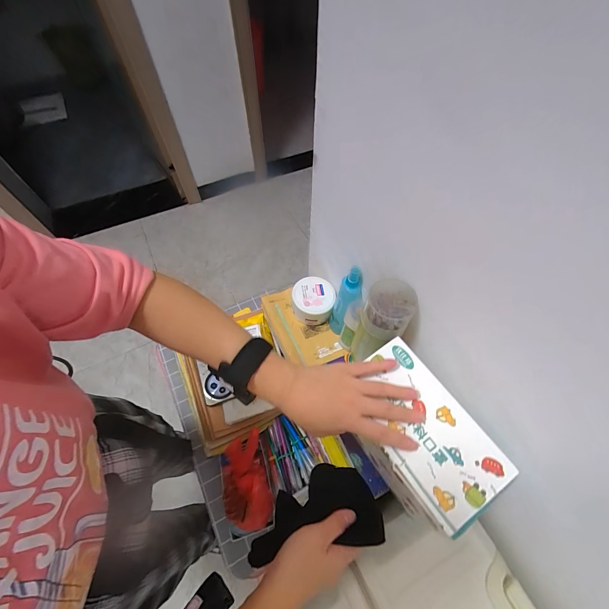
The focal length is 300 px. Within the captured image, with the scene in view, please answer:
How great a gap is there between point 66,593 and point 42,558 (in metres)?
0.048

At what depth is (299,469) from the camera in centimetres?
64.7

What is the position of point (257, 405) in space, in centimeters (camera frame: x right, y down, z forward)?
(-10.1, 21.7, 65.1)

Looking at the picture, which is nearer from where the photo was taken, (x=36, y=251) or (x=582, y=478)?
(x=36, y=251)

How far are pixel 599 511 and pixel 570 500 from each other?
0.031 meters

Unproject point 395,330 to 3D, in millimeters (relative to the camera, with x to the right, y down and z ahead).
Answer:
(119, 33, 389)

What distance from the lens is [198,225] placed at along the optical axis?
169.4cm

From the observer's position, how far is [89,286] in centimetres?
25.9

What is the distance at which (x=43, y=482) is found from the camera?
0.719ft

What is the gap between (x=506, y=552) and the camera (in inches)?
16.29

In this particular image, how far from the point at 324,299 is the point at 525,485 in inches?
17.91

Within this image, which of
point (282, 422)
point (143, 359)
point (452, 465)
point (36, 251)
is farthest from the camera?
point (143, 359)

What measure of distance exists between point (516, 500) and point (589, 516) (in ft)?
0.277

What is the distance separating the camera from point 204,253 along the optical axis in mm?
1642

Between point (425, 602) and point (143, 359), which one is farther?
point (143, 359)

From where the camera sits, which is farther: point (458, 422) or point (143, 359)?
point (143, 359)

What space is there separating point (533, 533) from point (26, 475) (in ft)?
1.940

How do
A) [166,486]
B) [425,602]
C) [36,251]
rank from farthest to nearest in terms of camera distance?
[166,486], [425,602], [36,251]

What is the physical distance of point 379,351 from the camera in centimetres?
37.1

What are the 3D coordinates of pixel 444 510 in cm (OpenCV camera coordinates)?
(14.0, 20.5, 29.6)

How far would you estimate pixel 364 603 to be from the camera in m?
0.361

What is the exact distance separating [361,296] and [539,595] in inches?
18.36

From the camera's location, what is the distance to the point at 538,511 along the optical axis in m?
0.431
